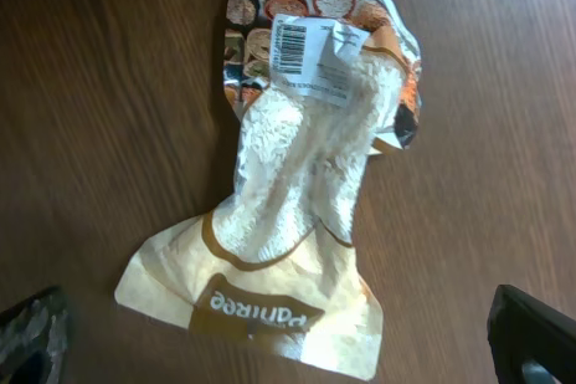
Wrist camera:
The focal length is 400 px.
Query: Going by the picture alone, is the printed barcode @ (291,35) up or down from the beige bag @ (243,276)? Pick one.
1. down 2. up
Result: 2.
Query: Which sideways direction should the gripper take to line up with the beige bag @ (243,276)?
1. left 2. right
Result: 1.
